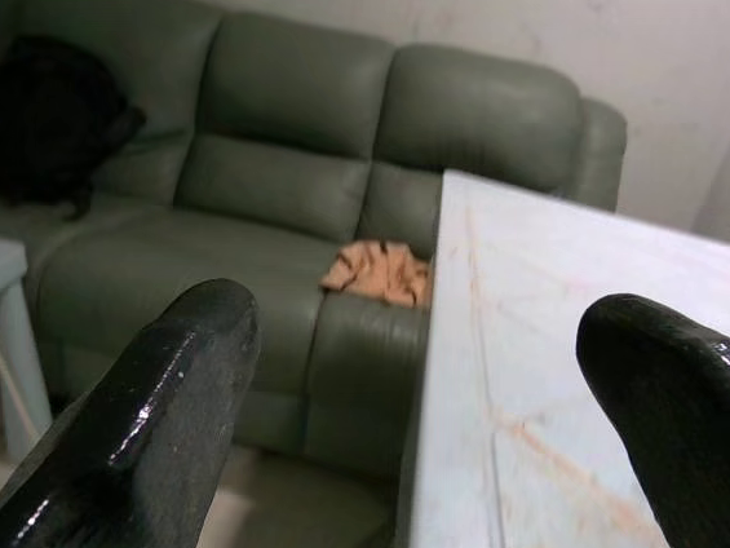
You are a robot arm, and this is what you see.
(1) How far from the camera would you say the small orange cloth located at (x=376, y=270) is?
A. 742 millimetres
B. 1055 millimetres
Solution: B
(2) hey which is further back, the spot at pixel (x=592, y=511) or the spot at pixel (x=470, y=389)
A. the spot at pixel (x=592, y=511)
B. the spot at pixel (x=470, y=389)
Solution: B
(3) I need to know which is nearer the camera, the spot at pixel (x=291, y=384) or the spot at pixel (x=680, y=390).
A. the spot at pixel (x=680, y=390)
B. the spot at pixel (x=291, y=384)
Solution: A
